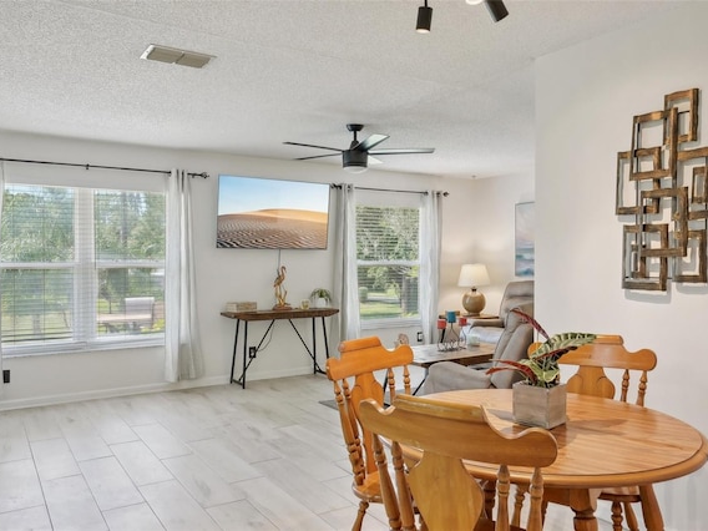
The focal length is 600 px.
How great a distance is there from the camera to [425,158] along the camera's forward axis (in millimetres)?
6407

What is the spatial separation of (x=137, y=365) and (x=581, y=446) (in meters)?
5.07

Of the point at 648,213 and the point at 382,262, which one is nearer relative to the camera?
the point at 648,213

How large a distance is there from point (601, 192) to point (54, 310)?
4.80 m

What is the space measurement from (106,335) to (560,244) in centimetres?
439

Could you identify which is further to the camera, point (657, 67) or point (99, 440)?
point (99, 440)

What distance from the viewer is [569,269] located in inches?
121

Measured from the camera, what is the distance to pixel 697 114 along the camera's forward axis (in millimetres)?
2512

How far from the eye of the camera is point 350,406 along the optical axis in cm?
223

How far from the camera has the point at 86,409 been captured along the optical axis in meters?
5.24

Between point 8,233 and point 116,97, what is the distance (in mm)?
2094

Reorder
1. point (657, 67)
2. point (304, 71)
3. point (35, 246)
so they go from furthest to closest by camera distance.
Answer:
point (35, 246)
point (304, 71)
point (657, 67)

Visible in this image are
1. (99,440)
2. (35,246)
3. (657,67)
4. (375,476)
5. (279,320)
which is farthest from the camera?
(279,320)

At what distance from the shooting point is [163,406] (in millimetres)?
5297

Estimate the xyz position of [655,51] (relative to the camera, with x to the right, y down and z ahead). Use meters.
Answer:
(1.36, -0.97, 2.69)

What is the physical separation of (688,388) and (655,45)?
1535 millimetres

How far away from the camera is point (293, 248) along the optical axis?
6634 millimetres

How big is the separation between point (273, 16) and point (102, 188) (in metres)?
3.60

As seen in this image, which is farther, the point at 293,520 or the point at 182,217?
the point at 182,217

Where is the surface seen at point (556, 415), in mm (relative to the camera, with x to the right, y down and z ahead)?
(619, 459, 1822)

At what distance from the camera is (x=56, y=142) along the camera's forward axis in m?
5.46

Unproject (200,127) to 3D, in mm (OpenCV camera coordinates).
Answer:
(-1270, -1138, 5005)

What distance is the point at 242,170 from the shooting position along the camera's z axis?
252 inches
